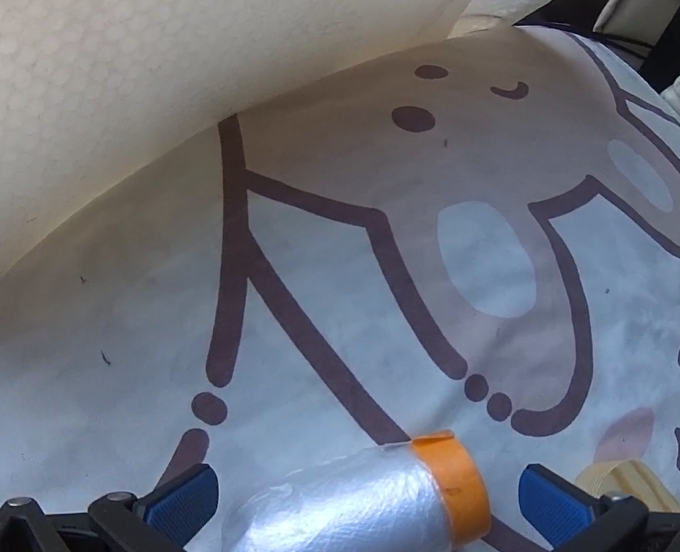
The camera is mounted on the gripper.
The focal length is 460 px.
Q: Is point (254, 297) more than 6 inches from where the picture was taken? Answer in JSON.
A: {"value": true}
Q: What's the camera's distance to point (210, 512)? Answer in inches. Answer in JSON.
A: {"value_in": 5.0}
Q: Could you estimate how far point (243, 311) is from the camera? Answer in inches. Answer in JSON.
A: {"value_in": 7.6}
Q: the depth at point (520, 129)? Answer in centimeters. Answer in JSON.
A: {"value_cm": 26.4}
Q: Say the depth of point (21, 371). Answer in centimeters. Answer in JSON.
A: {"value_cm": 16.9}
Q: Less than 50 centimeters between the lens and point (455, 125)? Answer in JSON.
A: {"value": true}
